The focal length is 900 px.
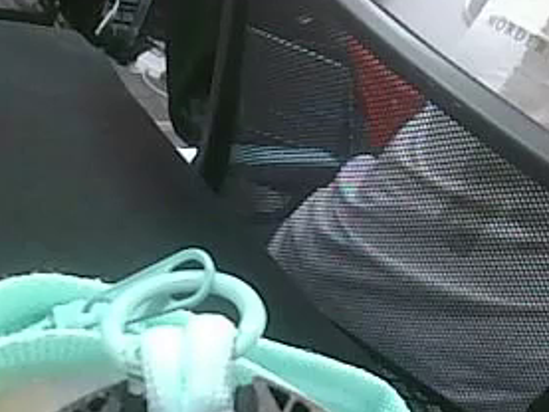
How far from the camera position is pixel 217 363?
115 mm

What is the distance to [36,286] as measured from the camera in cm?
14.3

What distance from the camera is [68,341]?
0.452 feet

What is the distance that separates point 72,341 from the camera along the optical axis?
138mm

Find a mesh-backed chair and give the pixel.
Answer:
[486, 254]

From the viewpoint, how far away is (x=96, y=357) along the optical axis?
0.141 m

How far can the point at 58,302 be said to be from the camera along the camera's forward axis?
14.5 cm
